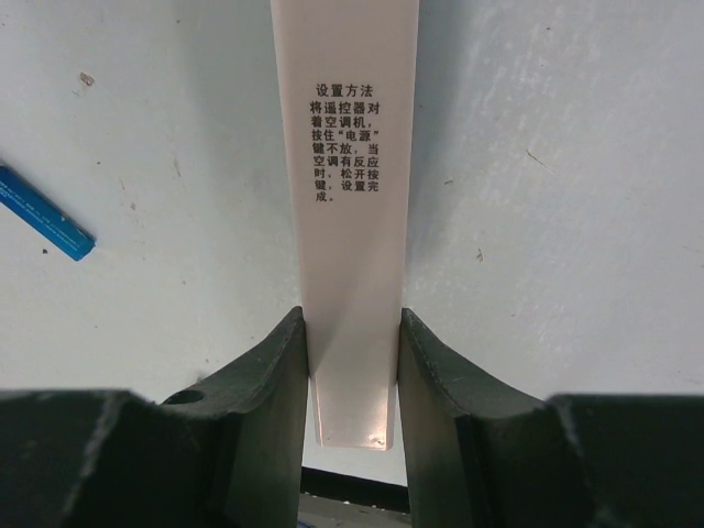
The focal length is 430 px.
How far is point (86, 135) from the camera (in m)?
0.147
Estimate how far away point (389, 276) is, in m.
0.117
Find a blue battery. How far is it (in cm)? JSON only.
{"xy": [20, 197], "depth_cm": 16.1}
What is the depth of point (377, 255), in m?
0.113
